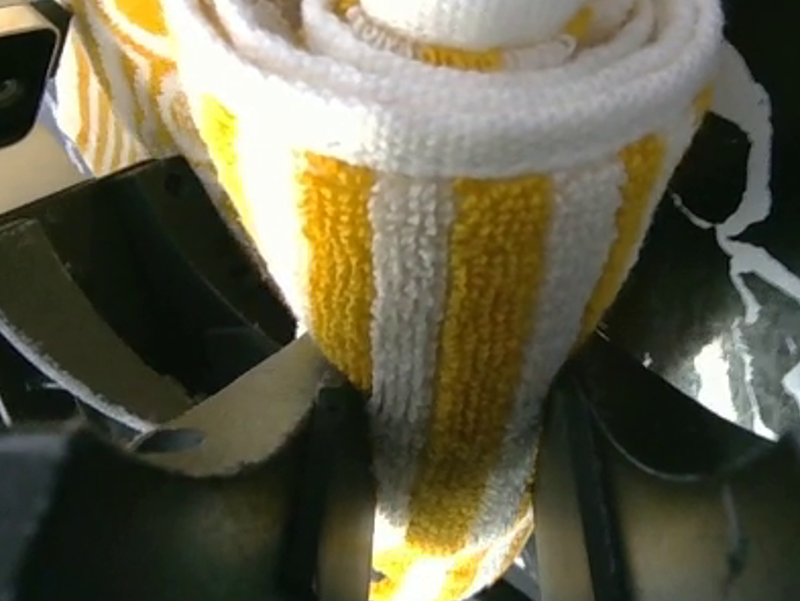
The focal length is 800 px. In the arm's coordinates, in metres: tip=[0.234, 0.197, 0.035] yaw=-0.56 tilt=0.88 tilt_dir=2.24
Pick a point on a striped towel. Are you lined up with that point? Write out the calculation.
Striped towel: at (424, 51)
Where the gripper would land if lowered vertically: (550, 229)
Error right in the image ≈ 0.029 m (measured parallel to the ground, though from here the point appears left of the landing spot)
Error up in the image ≈ 0.067 m
Image right, in the arm's axes = (cos(yaw), sin(yaw)) = (cos(-0.56), sin(-0.56)) = (0.847, -0.531)
Image up, in the arm's axes = (-sin(yaw), cos(yaw)) = (0.531, 0.847)
Move = error right * image right + error up * image up = 0.029 * (0.847, -0.531) + 0.067 * (0.531, 0.847) = (0.060, 0.041) m
New position = tip + move = (0.234, 0.197) + (0.060, 0.041) = (0.294, 0.238) m
Distance to move = sqrt(0.060^2 + 0.041^2) = 0.073 m
Lined up (within 0.02 m)? 0.073 >= 0.02, so no
